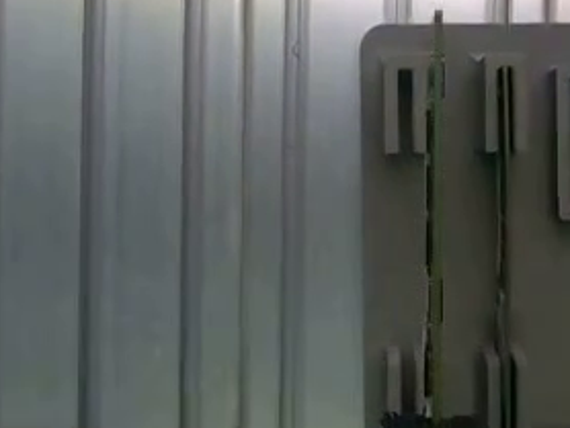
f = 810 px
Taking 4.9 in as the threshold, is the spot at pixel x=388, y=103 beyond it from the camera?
yes
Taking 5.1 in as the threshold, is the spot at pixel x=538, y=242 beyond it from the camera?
yes
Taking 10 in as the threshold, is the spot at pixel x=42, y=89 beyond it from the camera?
yes
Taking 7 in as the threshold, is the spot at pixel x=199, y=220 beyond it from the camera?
yes
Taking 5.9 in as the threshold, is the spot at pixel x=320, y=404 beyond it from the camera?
yes
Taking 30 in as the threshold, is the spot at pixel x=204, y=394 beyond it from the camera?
no
